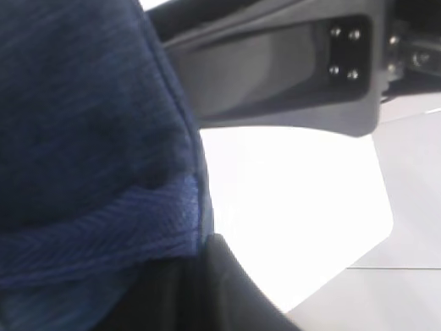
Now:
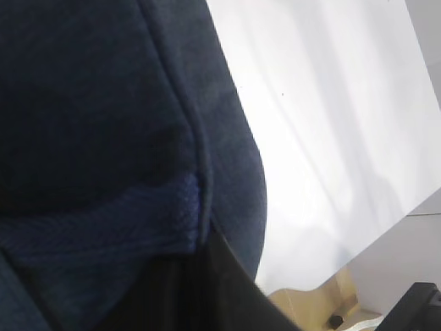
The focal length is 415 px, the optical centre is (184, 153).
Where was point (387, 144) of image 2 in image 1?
[328, 197]
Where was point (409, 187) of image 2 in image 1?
[347, 242]
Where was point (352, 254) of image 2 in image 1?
[287, 307]
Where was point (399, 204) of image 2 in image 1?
[336, 258]
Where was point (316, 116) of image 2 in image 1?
[261, 164]
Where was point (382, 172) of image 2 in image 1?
[321, 225]
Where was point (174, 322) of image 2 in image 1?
on the gripper
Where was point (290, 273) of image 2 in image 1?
hidden
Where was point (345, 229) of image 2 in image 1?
[282, 281]
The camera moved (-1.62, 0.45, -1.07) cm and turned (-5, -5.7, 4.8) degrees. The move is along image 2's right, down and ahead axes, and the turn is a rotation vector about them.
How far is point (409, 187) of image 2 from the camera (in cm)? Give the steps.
In image 1: (347, 242)
Lens distortion: small
Corrected for the turn = (347, 242) rotated by (5, 5.7, -4.8) degrees = (400, 192)
Shift in x = 400 − 409 = -9 px, too small to triangulate
Depth by eye ≈ 55.5 cm
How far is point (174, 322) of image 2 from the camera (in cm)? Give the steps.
In image 1: it moves with the camera, so can't triangulate
Depth by eye ≈ 7.8 cm
